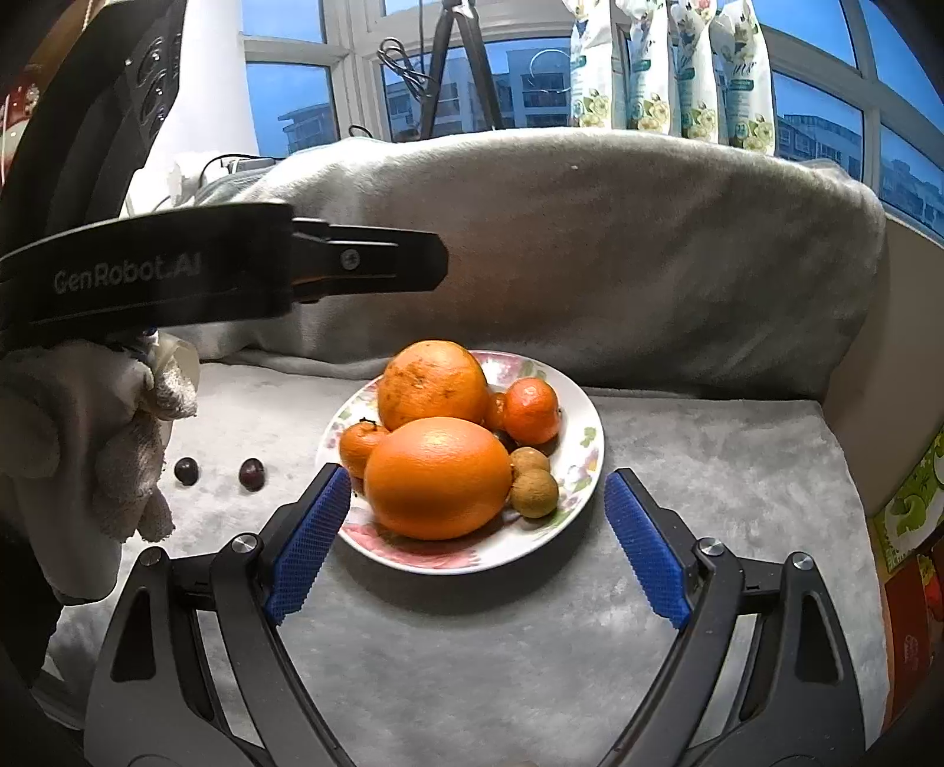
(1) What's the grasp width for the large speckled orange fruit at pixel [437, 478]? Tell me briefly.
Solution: The breadth of the large speckled orange fruit at pixel [437, 478] is about 7.3 cm.
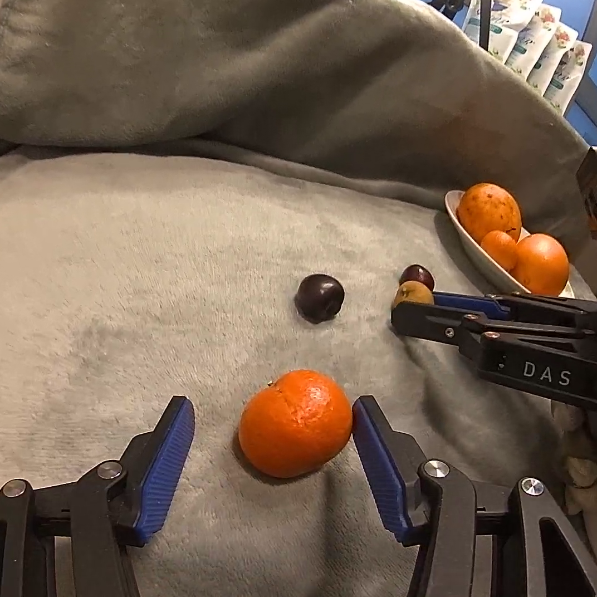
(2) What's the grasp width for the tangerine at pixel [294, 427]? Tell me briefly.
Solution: The breadth of the tangerine at pixel [294, 427] is about 3.9 cm.
